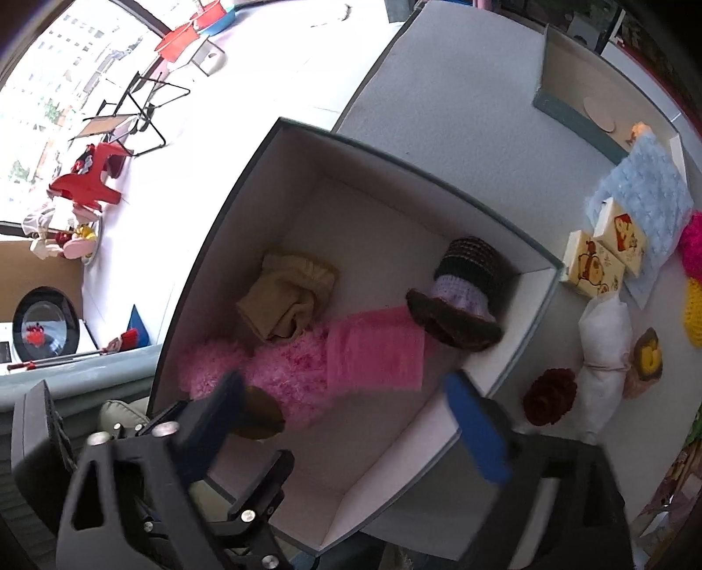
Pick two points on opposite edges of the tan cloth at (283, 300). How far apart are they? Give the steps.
Physical size: about 7.6 cm
Edges: (261, 339), (308, 258)
Size in the image = sqrt((308 - 261)^2 + (339 - 258)^2) = 94 px
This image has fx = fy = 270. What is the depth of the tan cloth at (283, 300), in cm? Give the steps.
Depth = focal length * physical size / size in the image = 270 * 7.6 / 94 = 21.8 cm
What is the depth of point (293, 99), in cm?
86.5
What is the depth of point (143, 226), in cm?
107.1
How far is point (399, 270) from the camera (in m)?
0.226
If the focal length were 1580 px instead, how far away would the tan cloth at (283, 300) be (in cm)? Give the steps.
Depth = focal length * physical size / size in the image = 1580 * 7.6 / 94 = 127.7 cm
